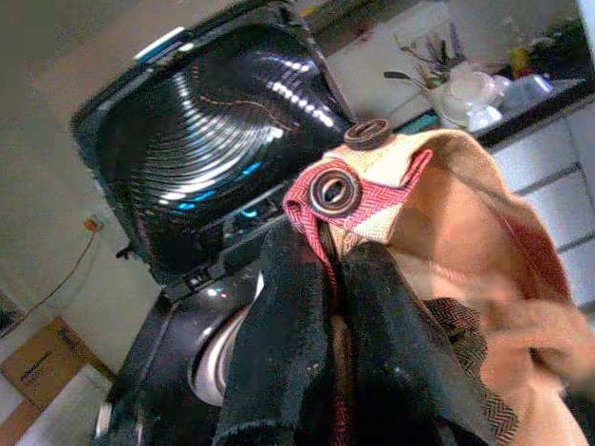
Question: How far from the camera would you say the tan garment at 449,204 is, in cm? Format: JSON
Answer: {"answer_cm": 10.8}

Question: What depth would a depth sensor at the camera report for pixel 470,106, in cm? Format: JSON
Answer: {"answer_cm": 124.6}

Question: Now determine: pixel 207,161 or pixel 428,207, which is farther from the camera? Format: JSON
Answer: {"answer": "pixel 207,161"}

Question: Can you tell how far pixel 252,116 is from the camera, in cm? Format: JSON
Answer: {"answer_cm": 69.4}

Question: please estimate depth for pixel 545,410
[cm] Format: JSON
Answer: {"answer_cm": 10.4}

Question: Estimate the true distance between the tan garment at 449,204 and pixel 202,141. [cm] Format: JSON
Answer: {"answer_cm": 64.8}

